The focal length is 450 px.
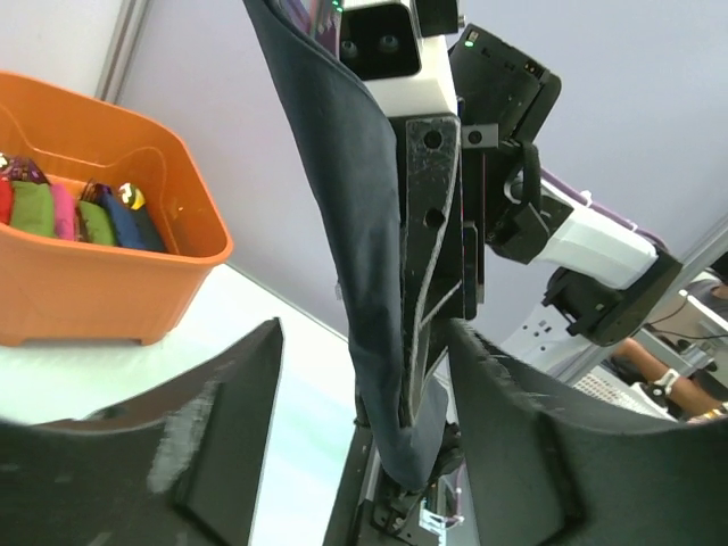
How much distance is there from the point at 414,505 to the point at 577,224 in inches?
17.84

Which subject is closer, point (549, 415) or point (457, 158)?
point (549, 415)

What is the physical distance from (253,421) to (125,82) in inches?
35.59

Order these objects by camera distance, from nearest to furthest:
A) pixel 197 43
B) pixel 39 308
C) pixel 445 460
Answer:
pixel 39 308, pixel 445 460, pixel 197 43

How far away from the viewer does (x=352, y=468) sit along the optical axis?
62.4 centimetres

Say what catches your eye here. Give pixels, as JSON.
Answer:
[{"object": "roll", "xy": [364, 284]}]

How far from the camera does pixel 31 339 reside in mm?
507

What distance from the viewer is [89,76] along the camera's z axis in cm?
76.1

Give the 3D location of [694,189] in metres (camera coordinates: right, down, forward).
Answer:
(0.539, -0.144, 0.726)

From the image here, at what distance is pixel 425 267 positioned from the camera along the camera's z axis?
18.4 cm

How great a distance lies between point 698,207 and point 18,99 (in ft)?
3.490

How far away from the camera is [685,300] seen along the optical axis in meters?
0.900

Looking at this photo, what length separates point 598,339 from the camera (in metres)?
0.481

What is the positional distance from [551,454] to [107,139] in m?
0.833

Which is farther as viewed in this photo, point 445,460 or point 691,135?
point 691,135

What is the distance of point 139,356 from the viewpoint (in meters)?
0.572

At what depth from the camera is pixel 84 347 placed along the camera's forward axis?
537 millimetres

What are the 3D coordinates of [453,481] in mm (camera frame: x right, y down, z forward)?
(138, 331, 713)
